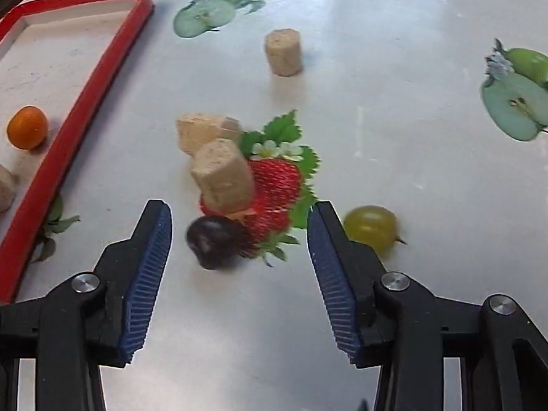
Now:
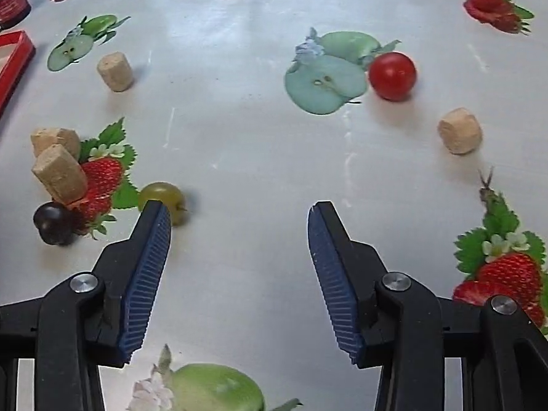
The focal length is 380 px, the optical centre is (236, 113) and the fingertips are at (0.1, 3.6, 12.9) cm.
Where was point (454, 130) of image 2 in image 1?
out of view
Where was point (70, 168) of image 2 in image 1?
[242, 172]
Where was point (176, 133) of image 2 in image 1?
[369, 139]
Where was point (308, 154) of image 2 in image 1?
[514, 185]
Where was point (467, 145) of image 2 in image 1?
out of view
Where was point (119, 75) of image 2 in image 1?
[292, 57]
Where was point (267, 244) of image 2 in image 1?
[481, 285]
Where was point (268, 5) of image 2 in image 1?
[443, 2]
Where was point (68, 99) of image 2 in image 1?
[210, 76]
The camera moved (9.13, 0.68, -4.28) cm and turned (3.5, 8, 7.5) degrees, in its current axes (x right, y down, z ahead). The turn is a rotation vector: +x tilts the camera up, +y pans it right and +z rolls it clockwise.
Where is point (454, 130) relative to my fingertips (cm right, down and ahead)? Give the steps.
In image 1: out of view, so can't triangulate
Depth ~ 19.0 cm
Right of the camera ~ 12.4 cm
Down from the camera ~ 1.0 cm
From the fingertips = (right, down, depth) - fingertips = (12.4, 1.0, 19.0) - (0.1, 3.6, 12.9) = (12.3, -2.6, 6.1) cm
If I closed now, would that point be between the fingertips? no
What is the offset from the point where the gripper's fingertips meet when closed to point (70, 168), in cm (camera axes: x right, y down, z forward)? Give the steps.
In image 1: (242, 172)
Lens distortion: too large to triangulate
Depth ~ 23.3 cm
Right of the camera ~ -11.0 cm
Down from the camera ~ 3.7 cm
From the fingertips = (right, down, depth) - fingertips = (-11.0, 3.7, 23.3) - (0.1, 3.6, 12.9) = (-11.1, 0.1, 10.4) cm
If I closed now, would that point be between the fingertips? no
